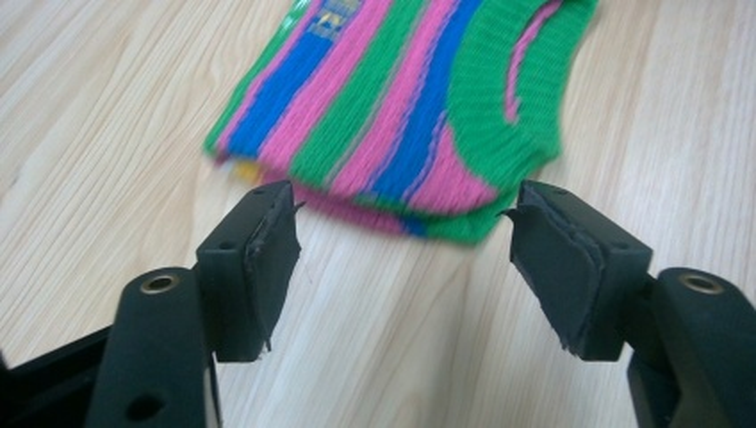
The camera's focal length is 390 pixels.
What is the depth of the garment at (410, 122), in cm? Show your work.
Actual size ≈ 15.1 cm
Endpoints: (216, 122), (558, 122)
Apparent size = 558 - 216 = 342 px
Distance from the camera = focal length · actual size / apparent size = 390 · 15.1 / 342 = 17.2 cm
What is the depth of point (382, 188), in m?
0.15
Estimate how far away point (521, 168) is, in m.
0.14
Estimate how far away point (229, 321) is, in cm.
7.5
